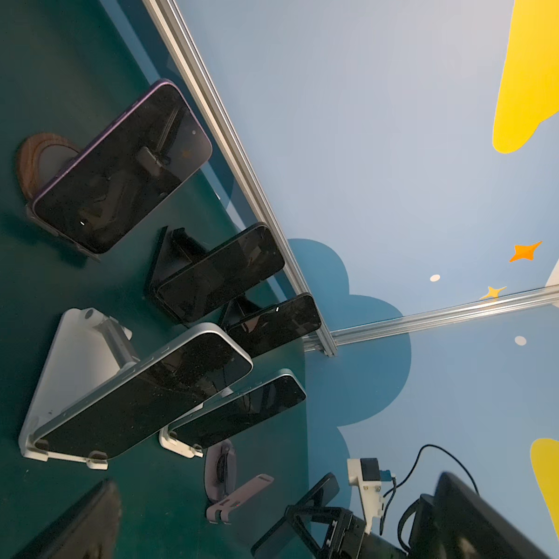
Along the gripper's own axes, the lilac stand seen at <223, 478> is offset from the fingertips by 72 millimeters left, 303 millimeters down and 210 millimeters forward.
